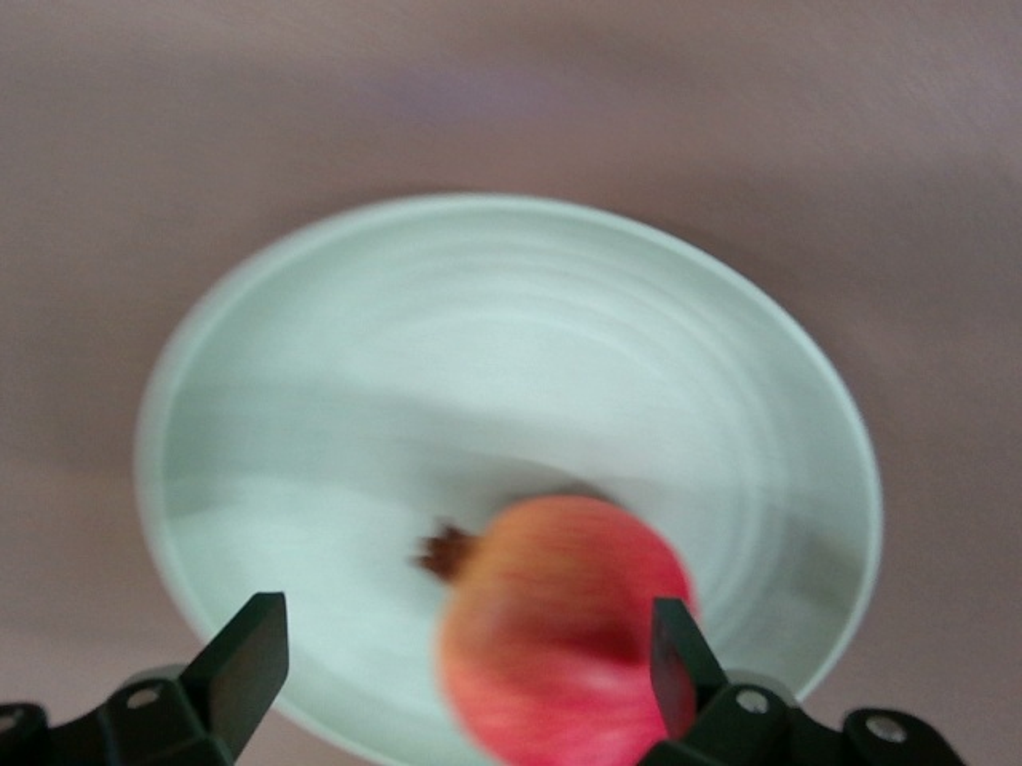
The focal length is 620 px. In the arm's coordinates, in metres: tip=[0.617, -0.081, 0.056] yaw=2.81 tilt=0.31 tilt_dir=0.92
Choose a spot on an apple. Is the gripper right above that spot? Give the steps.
Apple: pixel (558, 640)
Where the gripper would land: (474, 610)
Error right in the picture ≈ 0.022 m
Error up in the picture ≈ 0.003 m
Picture right, in the arm's axes = (cos(yaw), sin(yaw)) = (cos(2.81), sin(2.81)) = (-0.946, 0.326)
Picture up, in the arm's axes = (-sin(yaw), cos(yaw)) = (-0.326, -0.946)
Move = error right * picture right + error up * picture up = 0.022 * (-0.946, 0.326) + 0.003 * (-0.326, -0.946) = (-0.022, 0.004) m
New position = tip + move = (0.617, -0.081) + (-0.022, 0.004) = (0.595, -0.077) m
Distance to move = sqrt((-0.022)^2 + 0.004^2) = 0.022 m
Lined up (within 0.02 m)? 0.022 >= 0.02, so no
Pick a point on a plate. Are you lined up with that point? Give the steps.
Plate: pixel (401, 353)
Where the gripper would land: (474, 610)
Error right in the picture ≈ -0.029 m
Error up in the picture ≈ 0.053 m
Picture right, in the arm's axes = (cos(yaw), sin(yaw)) = (cos(2.81), sin(2.81)) = (-0.946, 0.326)
Picture up, in the arm's axes = (-sin(yaw), cos(yaw)) = (-0.326, -0.946)
Move = error right * picture right + error up * picture up = -0.029 * (-0.946, 0.326) + 0.053 * (-0.326, -0.946) = (0.010, -0.060) m
New position = tip + move = (0.617, -0.081) + (0.010, -0.060) = (0.627, -0.141) m
Distance to move = sqrt(0.010^2 + (-0.060)^2) = 0.061 m
Lined up (within 0.02 m)? 0.061 >= 0.02, so no
